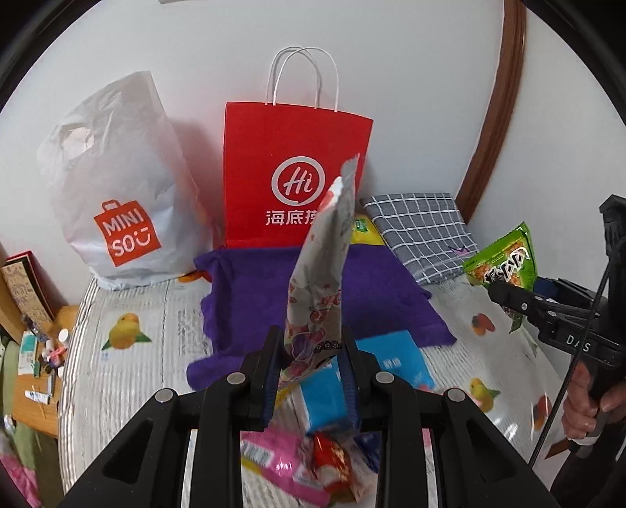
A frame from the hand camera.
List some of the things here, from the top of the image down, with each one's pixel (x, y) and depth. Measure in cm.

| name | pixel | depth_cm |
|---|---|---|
| red paper bag | [280, 161] | 31.8 |
| yellow snack package | [364, 231] | 47.9 |
| gray checkered cloth | [428, 233] | 52.7 |
| purple cloth | [248, 296] | 36.2 |
| blue snack package | [324, 409] | 19.8 |
| blue snack package | [369, 444] | 19.3 |
| pink snack package | [279, 455] | 14.7 |
| red snack package | [333, 469] | 15.6 |

